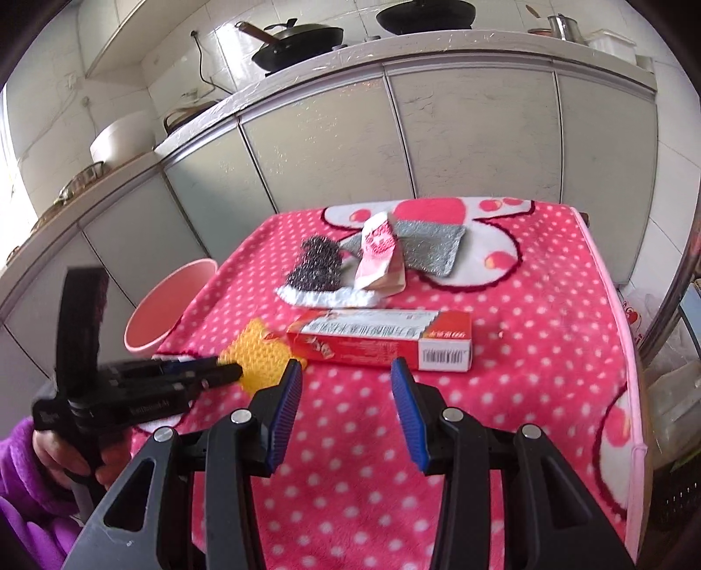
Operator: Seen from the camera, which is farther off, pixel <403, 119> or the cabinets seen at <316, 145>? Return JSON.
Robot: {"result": "cabinets seen at <316, 145>"}
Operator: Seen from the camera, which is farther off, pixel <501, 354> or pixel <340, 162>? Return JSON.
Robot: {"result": "pixel <340, 162>"}
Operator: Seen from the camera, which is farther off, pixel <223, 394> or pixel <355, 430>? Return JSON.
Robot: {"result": "pixel <223, 394>"}
